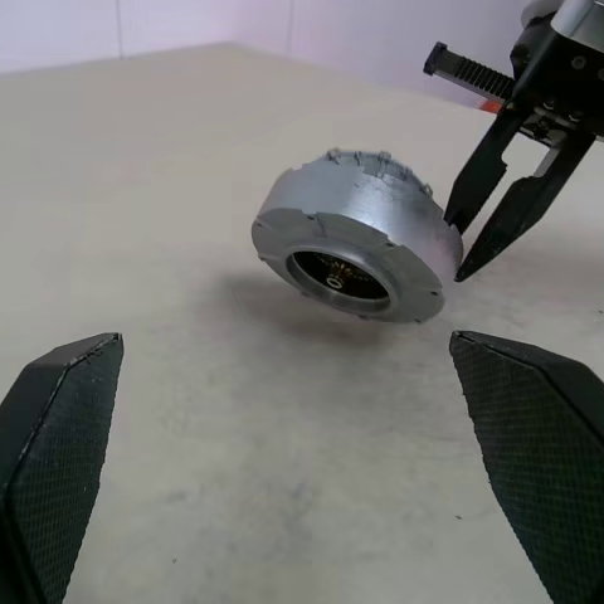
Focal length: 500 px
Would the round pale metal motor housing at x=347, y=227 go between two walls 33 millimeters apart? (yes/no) No.
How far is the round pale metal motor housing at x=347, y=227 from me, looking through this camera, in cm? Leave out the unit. 18.9
